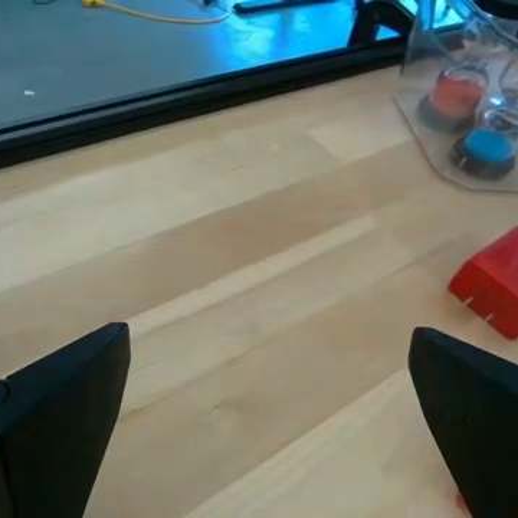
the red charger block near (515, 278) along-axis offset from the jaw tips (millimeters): 138
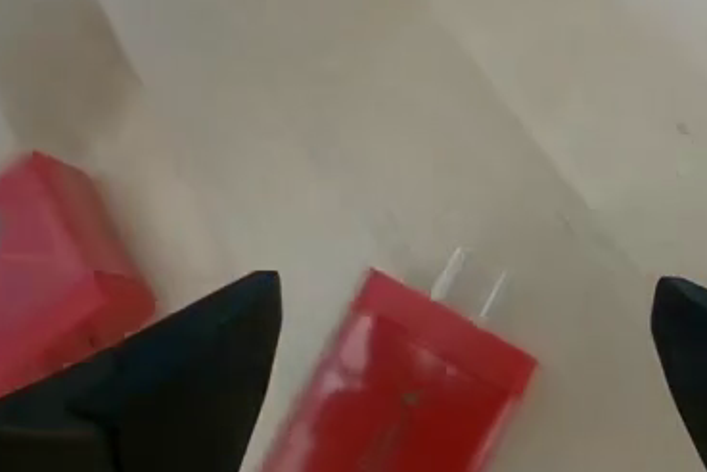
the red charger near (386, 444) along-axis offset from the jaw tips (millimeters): 14
